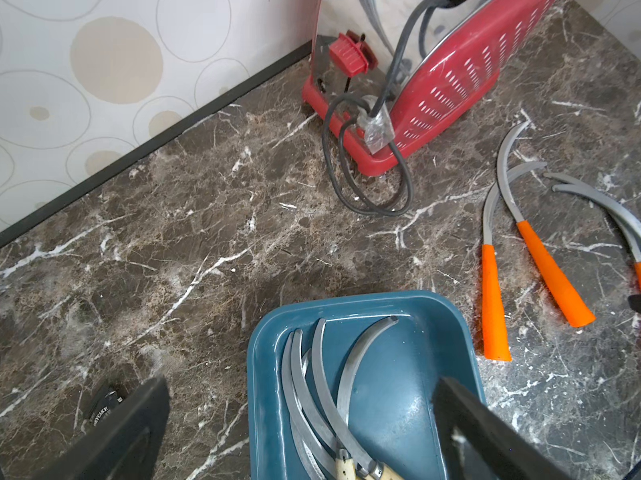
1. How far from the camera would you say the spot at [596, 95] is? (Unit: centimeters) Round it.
Around 48 centimeters.
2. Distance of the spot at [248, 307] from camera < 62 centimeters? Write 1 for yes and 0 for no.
1
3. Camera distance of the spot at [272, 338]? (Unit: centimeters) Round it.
It's 34 centimeters away.
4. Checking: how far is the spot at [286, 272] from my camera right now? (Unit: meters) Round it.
About 0.38 meters from the camera.
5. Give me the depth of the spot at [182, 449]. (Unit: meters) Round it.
Estimated at 0.32 meters.
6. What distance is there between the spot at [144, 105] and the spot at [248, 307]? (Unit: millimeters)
Best guess: 321 millimeters.
